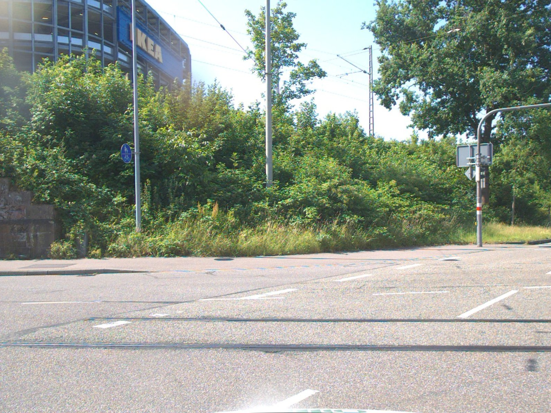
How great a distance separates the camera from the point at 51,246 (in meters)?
18.0

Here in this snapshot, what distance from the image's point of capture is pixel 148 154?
21837 millimetres

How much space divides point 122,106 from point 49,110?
2.82 m

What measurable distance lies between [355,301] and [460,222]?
68.6 feet

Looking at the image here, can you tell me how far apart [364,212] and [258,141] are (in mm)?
7191

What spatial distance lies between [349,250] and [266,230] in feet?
10.5

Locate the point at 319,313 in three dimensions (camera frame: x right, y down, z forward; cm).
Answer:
(64, 149, 813)

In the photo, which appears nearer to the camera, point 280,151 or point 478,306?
point 478,306

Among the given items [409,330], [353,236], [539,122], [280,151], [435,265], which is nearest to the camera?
[409,330]

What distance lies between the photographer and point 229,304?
9043 mm

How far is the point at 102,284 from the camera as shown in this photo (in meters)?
12.5

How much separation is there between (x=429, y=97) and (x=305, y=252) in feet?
95.7

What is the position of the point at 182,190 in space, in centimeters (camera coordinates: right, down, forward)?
(-341, -55, 2059)

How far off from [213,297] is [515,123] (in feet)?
93.9

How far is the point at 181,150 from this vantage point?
2018 centimetres

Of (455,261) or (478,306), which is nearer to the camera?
(478,306)

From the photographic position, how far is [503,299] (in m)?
9.02

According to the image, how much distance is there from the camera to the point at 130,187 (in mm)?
20860

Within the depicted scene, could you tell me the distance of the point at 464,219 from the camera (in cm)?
2921

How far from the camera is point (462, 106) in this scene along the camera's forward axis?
1534 inches

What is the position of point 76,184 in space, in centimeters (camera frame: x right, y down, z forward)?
(-703, -74, 1991)

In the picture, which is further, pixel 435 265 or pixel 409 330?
pixel 435 265

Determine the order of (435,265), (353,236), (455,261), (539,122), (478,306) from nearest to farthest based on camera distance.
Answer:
(478,306), (435,265), (455,261), (353,236), (539,122)
